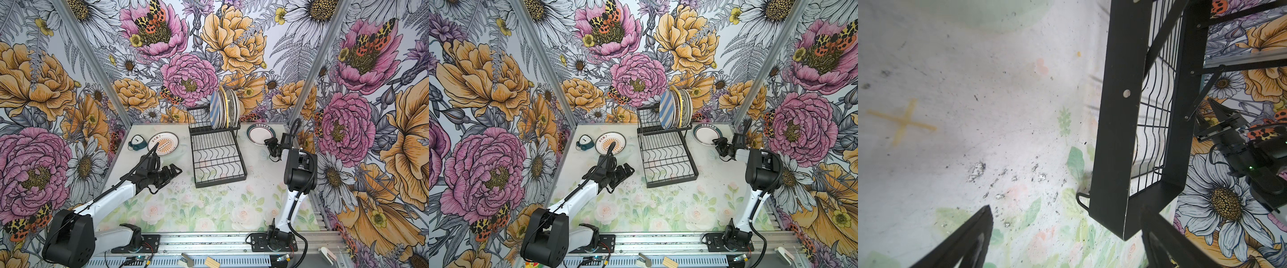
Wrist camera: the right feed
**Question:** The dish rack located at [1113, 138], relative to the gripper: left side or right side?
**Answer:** My answer: right.

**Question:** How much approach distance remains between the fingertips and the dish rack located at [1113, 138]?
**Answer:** 0.089 meters forward.

